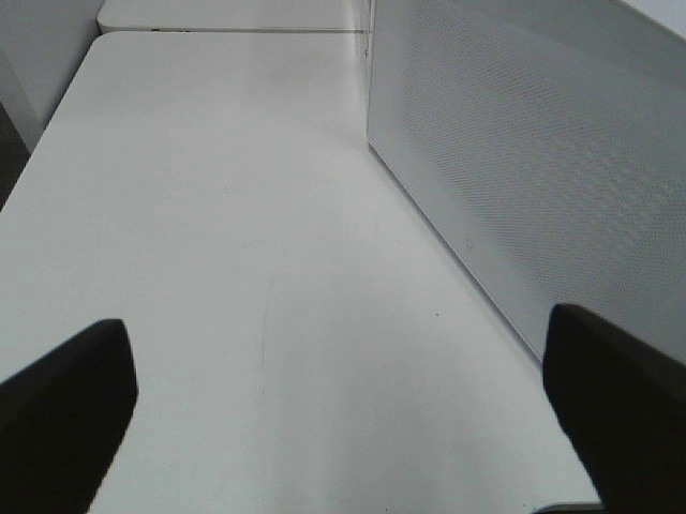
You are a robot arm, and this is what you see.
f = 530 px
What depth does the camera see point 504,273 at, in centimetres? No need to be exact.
39 centimetres
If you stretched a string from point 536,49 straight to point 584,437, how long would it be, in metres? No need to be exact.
0.24 metres
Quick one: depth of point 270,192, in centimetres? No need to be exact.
50 centimetres
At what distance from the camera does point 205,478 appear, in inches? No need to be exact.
13 inches
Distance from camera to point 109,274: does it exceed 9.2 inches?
yep
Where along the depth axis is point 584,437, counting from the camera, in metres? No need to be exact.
0.11 metres
